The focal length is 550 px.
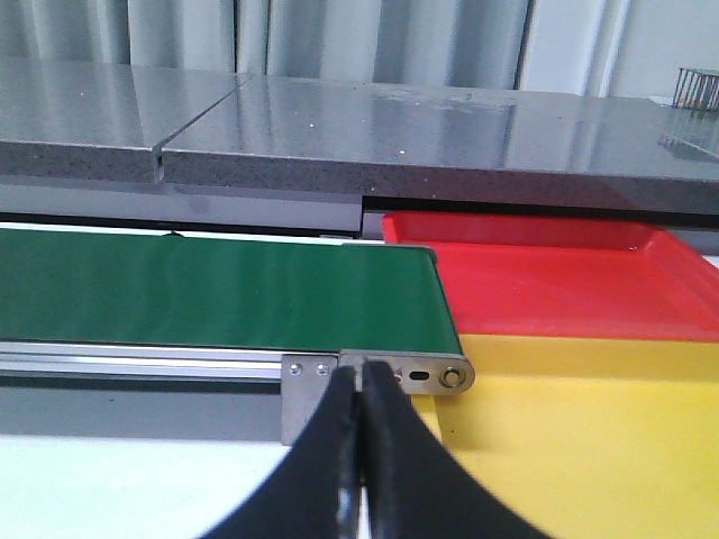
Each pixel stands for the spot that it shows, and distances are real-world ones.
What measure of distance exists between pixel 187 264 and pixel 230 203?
0.233 meters

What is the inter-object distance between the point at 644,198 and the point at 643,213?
41 millimetres

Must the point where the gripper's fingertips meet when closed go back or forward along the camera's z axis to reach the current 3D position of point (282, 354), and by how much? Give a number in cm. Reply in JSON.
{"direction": "forward", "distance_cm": 20.5}

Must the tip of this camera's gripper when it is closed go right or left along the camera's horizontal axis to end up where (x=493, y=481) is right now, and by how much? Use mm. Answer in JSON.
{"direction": "right", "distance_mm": 78}

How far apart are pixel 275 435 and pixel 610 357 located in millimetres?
255

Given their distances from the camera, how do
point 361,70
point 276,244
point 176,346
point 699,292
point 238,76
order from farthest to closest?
point 361,70 > point 238,76 > point 699,292 > point 276,244 > point 176,346

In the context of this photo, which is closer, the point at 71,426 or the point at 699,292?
the point at 71,426

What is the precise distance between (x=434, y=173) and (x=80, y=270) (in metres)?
0.361

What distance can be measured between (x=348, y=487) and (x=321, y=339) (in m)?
0.263

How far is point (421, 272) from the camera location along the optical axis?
0.421 metres

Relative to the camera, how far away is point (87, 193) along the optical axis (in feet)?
2.047

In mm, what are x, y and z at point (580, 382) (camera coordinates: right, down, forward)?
(168, 95, 418)

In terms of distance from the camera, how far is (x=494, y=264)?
0.597 meters

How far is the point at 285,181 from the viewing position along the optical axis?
0.608m

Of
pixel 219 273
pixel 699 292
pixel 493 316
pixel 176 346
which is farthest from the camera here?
pixel 699 292

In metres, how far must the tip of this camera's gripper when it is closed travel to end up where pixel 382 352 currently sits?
0.211

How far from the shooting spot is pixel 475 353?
1.372 ft

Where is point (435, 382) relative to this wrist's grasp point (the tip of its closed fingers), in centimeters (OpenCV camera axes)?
(4.4, 4.3, 21.2)

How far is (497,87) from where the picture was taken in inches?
47.92

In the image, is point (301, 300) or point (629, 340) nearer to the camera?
point (301, 300)

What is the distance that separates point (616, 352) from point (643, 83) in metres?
0.987

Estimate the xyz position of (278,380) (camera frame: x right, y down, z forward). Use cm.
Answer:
(-4.7, 7.4, 33.1)

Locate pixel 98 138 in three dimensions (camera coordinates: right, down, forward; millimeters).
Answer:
(-283, -129, 612)

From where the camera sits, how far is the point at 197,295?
14.61 inches

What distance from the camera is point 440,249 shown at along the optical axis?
0.626m

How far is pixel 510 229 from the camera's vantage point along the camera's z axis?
63.6cm

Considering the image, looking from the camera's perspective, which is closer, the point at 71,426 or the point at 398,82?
the point at 71,426
